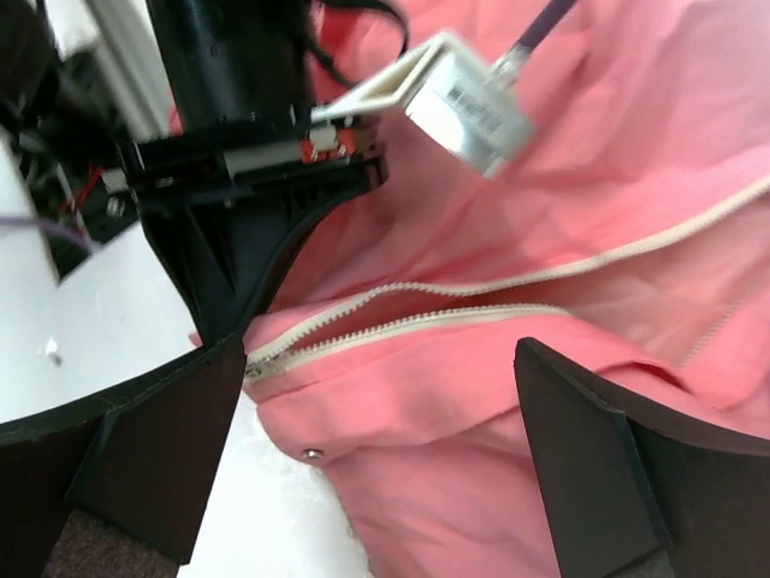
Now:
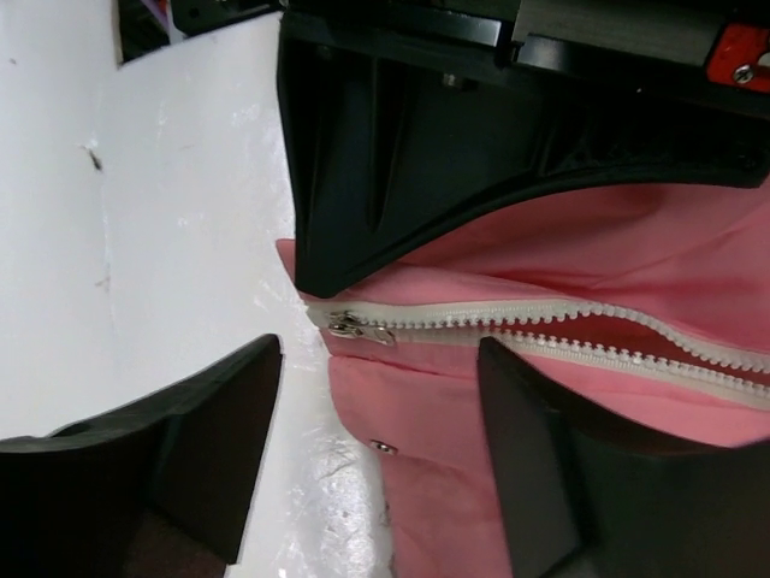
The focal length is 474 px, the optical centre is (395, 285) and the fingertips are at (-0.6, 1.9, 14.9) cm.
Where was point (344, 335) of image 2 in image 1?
[253, 379]
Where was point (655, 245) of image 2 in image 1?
[405, 241]
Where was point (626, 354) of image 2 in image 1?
[410, 319]
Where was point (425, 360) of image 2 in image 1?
[307, 376]
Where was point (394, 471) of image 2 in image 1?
[336, 476]
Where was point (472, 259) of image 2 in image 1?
[313, 294]
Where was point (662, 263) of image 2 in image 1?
[426, 253]
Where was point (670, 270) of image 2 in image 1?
[435, 256]
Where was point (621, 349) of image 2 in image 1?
[408, 317]
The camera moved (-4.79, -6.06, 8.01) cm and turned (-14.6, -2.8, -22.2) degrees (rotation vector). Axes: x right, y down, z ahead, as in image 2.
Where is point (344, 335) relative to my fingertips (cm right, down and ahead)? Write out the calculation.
Same point in image 1: (253, 379)
Lens distortion: small
With the camera's turn undone = (253, 379) rotated by (14.6, 2.8, 22.2) degrees = (276, 204)
Shift in y = 204 - 335 = -131 px
Pixels from centre = 204 - 285 = -81 px
Depth = (focal length × move down - pixels from centre × move ahead) / shift = (474 × (-6.06) - (-81) × 8.01) / (-131) = (-2872.44 - (-648.81)) / (-131) = -2223.63 / (-131) = 17.0 cm
Right of the camera = (x - centre x) × depth / focal length = (344 - 395) × 17.0 / 474 = -1.8 cm
Down from the camera = (y - centre y) × depth / focal length = (335 - 285) × 17.0 / 474 = 1.8 cm
Offset = (right, down, depth) - fingertips = (-1.8, 1.8, 17.0) - (-0.6, 1.9, 14.9) = (-1.2, -0.1, 2.1) cm
Would closing now pinch that exact spot? maybe
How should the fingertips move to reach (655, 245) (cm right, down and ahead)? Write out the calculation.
Same point in image 1: (405, 241)
Lens distortion: small
With the camera's turn undone = (405, 241) rotated by (14.6, 2.8, 22.2) degrees = (470, 129)
Shift in x = 470 - 655 = -185 px
Pixels from centre = 470 - 395 = 75 px
Depth = (focal length × move right - pixels from centre × move ahead) / shift = (474 × (-4.79) - 75 × 8.01) / (-185) = (-2270.46 - 600.75) / (-185) = -2871.21 / (-185) = 15.5 cm
Right of the camera = (x - centre x) × depth / focal length = (655 - 395) × 15.5 / 474 = 8.5 cm
Down from the camera = (y - centre y) × depth / focal length = (245 - 285) × 15.5 / 474 = -1.3 cm
Offset = (right, down, depth) - fingertips = (8.5, -1.3, 15.5) - (-0.6, 1.9, 14.9) = (9.1, -3.2, 0.6) cm
Would closing now pinch that exact spot? no
